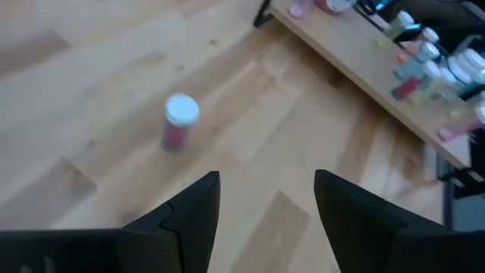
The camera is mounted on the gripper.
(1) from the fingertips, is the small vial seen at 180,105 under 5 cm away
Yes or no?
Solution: No
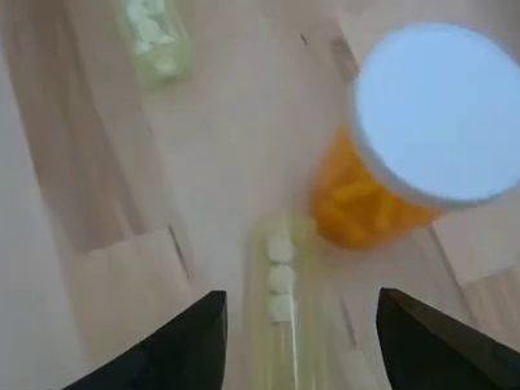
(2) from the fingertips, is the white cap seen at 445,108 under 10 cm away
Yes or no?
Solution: Yes
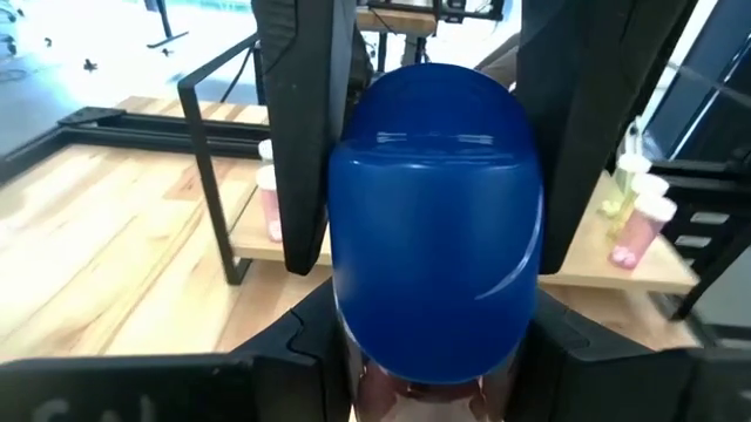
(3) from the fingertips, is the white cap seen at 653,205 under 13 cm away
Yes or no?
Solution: No
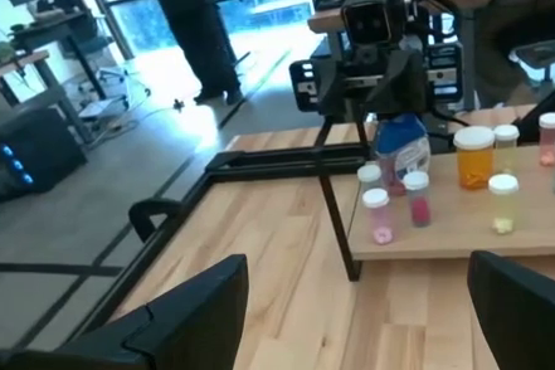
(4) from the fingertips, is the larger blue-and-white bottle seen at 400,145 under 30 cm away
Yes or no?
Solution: No
